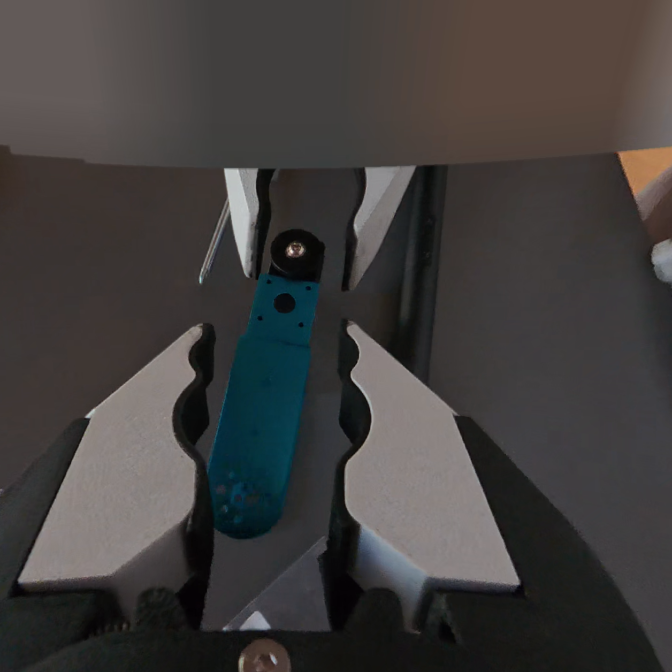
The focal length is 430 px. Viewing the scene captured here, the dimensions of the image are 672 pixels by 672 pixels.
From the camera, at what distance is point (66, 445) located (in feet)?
0.257

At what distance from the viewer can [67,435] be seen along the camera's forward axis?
0.264ft

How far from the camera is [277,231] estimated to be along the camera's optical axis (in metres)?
0.225

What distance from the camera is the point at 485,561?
66mm

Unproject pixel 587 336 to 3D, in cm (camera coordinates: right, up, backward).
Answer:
(11.6, -0.2, -22.2)

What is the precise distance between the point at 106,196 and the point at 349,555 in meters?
0.226

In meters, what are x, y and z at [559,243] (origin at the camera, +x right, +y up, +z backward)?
(0.111, 0.046, -0.241)

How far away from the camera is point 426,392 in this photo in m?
0.103

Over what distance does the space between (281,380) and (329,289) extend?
0.086 m

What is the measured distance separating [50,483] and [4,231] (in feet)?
0.660

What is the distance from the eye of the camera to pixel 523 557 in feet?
0.222

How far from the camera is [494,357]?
0.698 feet

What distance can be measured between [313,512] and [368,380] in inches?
3.81

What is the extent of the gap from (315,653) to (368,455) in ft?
0.127

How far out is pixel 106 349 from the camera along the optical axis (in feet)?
0.628

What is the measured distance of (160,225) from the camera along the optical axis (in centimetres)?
22.0

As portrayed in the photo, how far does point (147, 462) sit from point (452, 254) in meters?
0.192

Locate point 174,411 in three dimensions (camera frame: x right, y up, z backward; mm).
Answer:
(-36, -17, -90)
